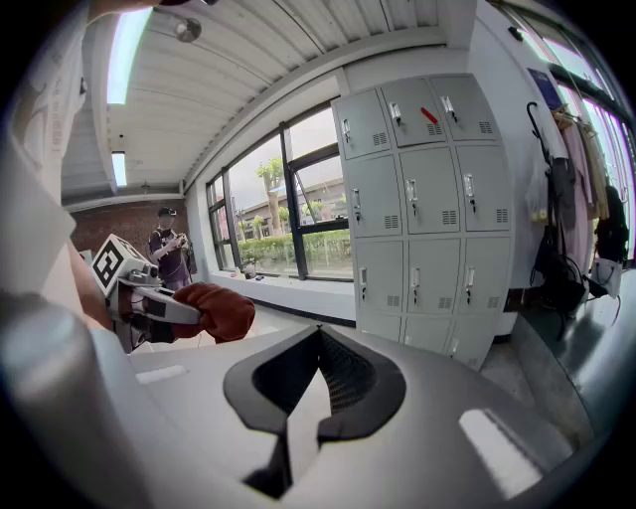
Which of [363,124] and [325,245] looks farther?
[325,245]

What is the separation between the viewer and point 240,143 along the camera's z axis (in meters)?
2.063

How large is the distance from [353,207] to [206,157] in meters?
3.362

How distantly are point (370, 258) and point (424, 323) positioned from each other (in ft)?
1.604

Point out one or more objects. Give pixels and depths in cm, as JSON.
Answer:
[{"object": "lockers", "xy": [418, 198], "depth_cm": 62.3}, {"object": "cloth", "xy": [215, 310], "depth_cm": 17.1}]

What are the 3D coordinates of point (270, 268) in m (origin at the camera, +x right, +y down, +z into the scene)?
(-0.848, 0.276, 2.464)

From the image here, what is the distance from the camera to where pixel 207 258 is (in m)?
3.101

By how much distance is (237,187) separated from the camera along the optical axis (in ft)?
8.725

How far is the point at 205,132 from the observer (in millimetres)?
1787

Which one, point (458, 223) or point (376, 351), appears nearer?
point (376, 351)

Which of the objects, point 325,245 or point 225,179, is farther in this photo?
point 225,179

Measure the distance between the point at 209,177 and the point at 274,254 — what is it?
9.096ft

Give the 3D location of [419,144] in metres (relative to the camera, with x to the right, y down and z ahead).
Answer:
(0.482, -0.527, 0.559)

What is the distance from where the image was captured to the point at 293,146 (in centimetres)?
183.0

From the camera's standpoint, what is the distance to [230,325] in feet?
0.577

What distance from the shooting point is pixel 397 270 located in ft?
2.418

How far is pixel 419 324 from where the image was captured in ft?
2.339

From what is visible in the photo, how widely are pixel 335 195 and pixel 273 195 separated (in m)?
1.054
